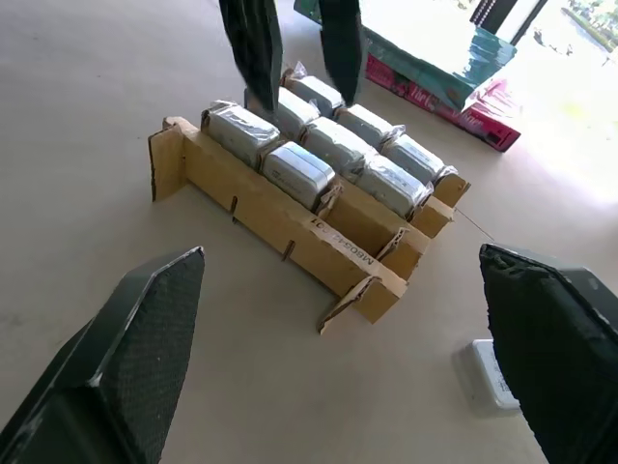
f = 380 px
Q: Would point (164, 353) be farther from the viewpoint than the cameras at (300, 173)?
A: No
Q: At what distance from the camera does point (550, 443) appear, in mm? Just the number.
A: 70
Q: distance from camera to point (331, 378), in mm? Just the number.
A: 213
